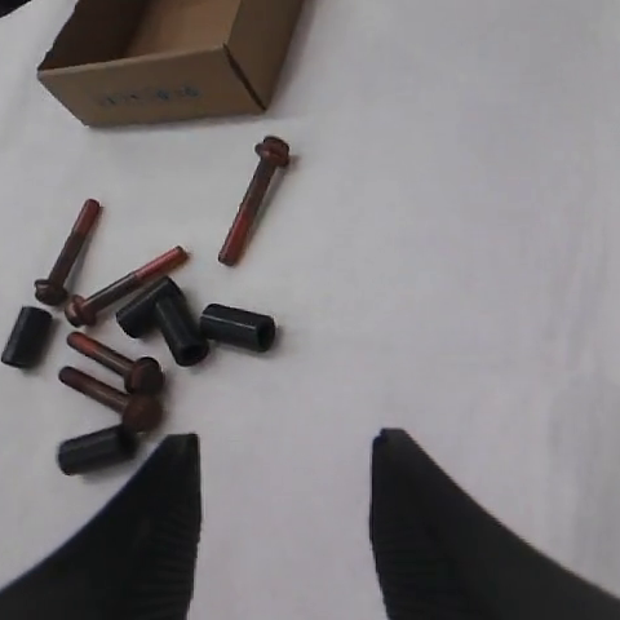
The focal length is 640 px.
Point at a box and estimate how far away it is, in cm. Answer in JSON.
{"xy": [136, 94], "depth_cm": 37.0}
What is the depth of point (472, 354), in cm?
25.1
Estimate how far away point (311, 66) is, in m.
0.359
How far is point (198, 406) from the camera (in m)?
0.289
